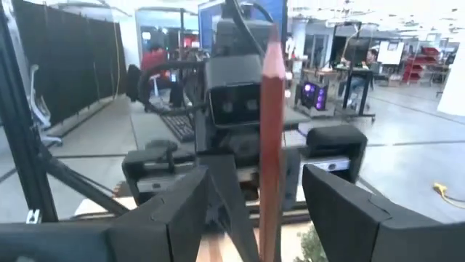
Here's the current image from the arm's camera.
To face the pencil head-on, the hand should translate 0 centimetres right and 3 centimetres up.
Relative to the camera, the pencil sits at a depth of 8 centimetres.
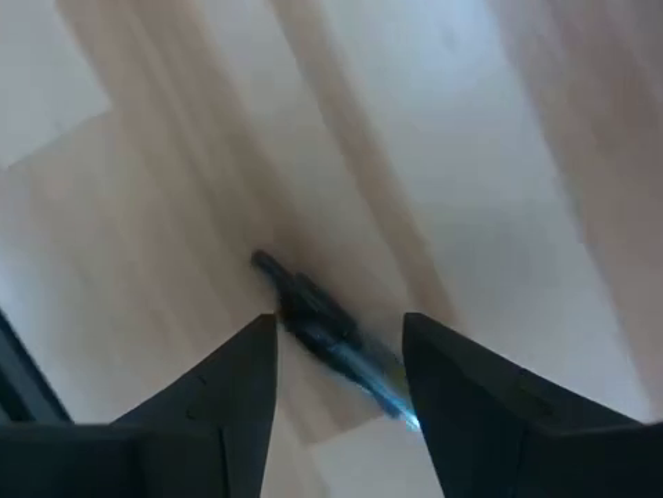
Relative to the camera, the black pen sits at a depth of 11 centimetres.
